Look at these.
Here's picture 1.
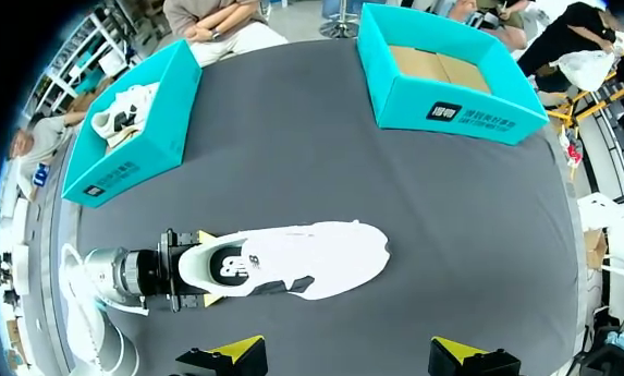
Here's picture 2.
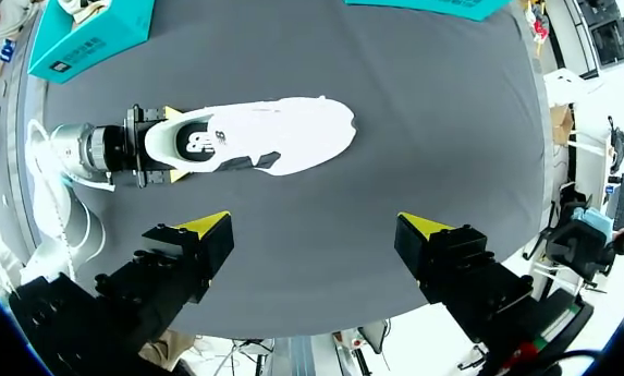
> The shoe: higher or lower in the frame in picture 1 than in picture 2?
lower
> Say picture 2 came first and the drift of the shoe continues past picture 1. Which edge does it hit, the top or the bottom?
the bottom
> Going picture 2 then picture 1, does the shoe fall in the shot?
yes
